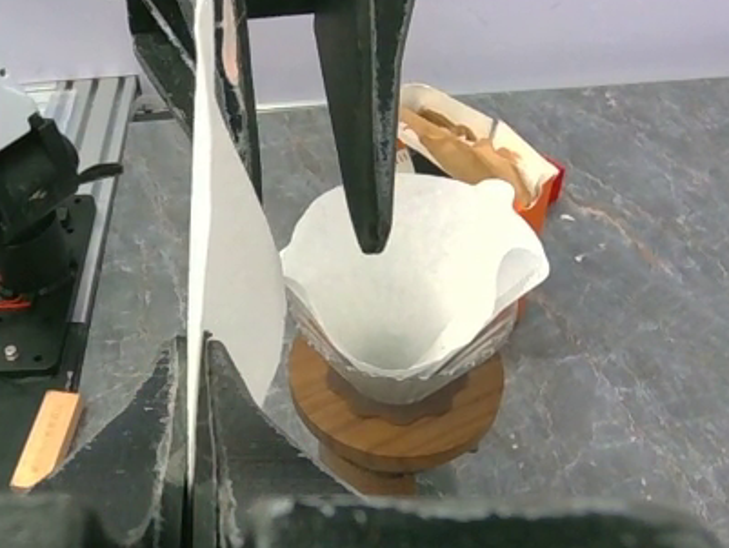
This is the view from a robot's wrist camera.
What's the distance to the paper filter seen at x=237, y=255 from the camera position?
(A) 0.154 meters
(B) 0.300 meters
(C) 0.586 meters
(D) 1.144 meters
(A) 0.154 meters
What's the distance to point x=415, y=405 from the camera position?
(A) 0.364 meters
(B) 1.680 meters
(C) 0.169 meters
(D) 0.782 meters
(A) 0.364 meters
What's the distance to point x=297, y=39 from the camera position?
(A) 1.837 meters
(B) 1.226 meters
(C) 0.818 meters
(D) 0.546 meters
(C) 0.818 meters
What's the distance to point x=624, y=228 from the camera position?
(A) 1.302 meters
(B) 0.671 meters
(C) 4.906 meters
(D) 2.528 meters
(B) 0.671 meters
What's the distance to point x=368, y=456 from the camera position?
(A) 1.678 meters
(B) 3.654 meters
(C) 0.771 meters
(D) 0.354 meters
(D) 0.354 meters
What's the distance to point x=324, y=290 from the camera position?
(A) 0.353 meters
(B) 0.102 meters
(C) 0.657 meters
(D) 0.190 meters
(A) 0.353 meters
